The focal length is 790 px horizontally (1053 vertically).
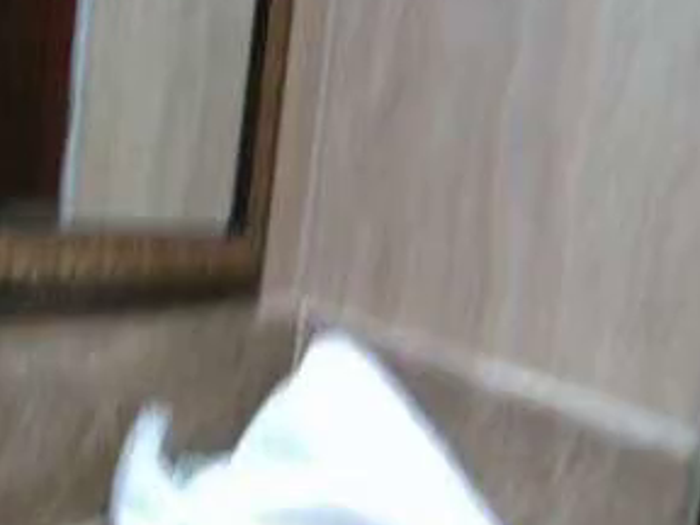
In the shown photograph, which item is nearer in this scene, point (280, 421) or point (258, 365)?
point (280, 421)

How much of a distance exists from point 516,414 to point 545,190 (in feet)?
0.47

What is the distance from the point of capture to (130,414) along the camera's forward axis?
59.2 centimetres

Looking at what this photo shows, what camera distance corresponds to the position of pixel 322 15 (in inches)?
30.97

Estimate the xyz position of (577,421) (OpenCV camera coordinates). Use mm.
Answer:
(178, 96, 658)

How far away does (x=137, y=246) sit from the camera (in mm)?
565

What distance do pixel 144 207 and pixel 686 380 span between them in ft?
1.82

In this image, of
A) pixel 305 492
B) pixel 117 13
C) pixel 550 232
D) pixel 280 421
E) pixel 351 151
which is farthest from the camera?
pixel 117 13

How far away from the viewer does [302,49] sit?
2.527 feet

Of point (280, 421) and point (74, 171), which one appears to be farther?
point (74, 171)

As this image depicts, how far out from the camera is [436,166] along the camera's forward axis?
0.74 metres

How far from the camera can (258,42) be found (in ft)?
2.18

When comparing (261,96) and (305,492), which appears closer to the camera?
(305,492)

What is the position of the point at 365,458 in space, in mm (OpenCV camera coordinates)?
(8, 88, 479)

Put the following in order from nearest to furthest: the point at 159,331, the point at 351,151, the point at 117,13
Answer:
the point at 159,331 < the point at 351,151 < the point at 117,13

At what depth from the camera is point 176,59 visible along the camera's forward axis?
2.848 ft

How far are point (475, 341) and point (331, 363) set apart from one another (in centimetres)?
21.7

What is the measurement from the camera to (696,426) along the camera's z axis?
631mm

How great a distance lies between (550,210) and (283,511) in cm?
34.1

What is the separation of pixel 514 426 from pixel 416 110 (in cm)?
22.9

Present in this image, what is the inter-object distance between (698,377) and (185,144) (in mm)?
522

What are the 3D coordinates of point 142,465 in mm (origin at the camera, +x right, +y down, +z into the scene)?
(-151, 110, 558)

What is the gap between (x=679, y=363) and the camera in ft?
2.10
